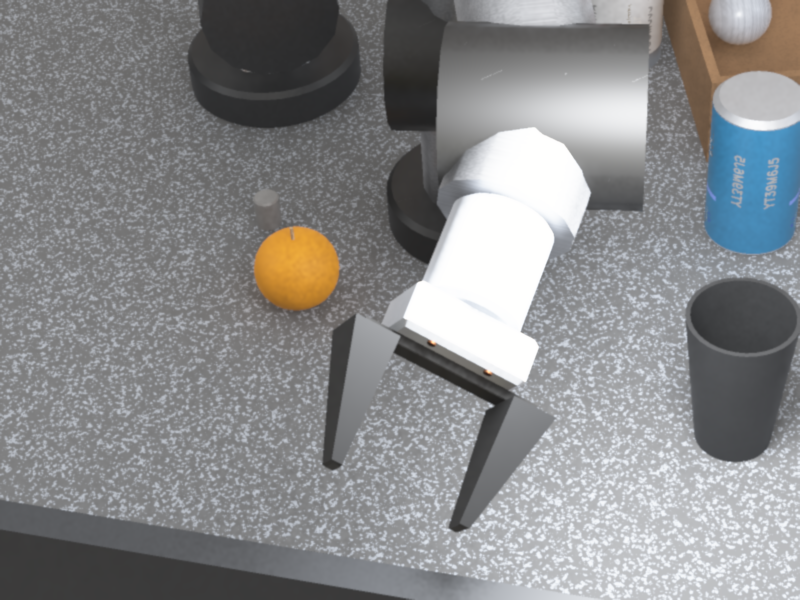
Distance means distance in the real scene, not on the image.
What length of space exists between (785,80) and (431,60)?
0.252m

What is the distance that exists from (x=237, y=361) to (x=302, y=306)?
6.0 cm

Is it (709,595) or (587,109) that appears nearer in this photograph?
(587,109)

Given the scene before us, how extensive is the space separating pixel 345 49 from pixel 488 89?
0.523 metres

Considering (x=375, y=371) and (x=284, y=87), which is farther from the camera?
(x=284, y=87)

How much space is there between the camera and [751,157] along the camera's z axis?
1.254 meters

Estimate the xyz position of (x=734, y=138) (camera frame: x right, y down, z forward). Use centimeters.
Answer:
(23.0, -11.1, 125.0)

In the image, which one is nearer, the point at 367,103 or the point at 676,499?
the point at 676,499

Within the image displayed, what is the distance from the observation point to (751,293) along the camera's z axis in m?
1.149

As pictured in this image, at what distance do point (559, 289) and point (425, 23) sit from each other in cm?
21.9

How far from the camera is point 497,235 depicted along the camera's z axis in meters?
0.955

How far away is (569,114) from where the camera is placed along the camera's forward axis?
96.7cm

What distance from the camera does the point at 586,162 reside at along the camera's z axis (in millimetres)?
974

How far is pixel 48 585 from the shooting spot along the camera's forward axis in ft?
3.353

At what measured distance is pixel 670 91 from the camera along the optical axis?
1.469 meters

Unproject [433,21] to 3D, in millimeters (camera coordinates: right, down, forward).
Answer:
(23, -188, 1226)

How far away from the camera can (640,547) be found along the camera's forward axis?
112.9 centimetres
